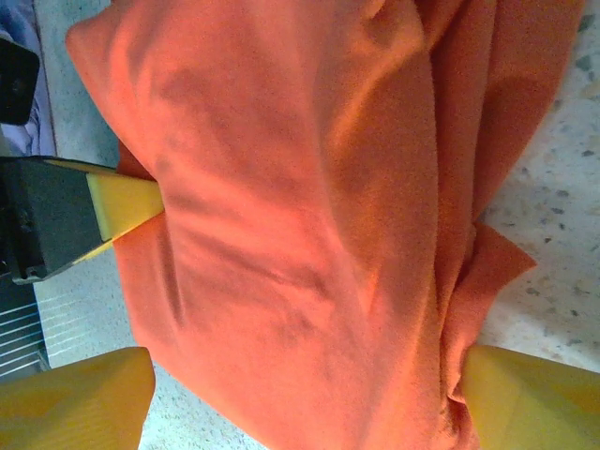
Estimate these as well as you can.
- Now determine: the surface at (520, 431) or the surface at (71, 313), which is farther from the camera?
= surface at (71, 313)
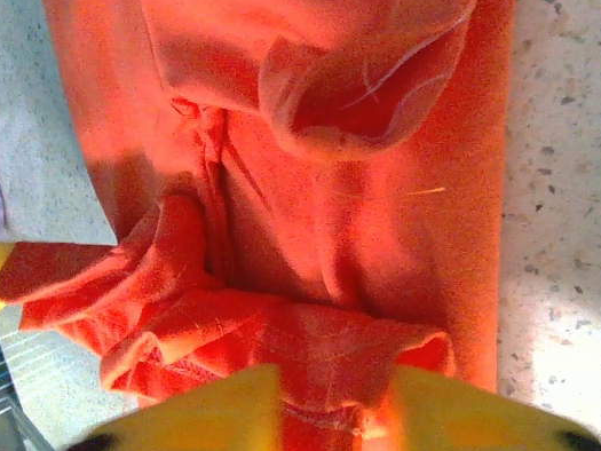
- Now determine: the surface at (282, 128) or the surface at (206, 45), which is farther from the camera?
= surface at (206, 45)
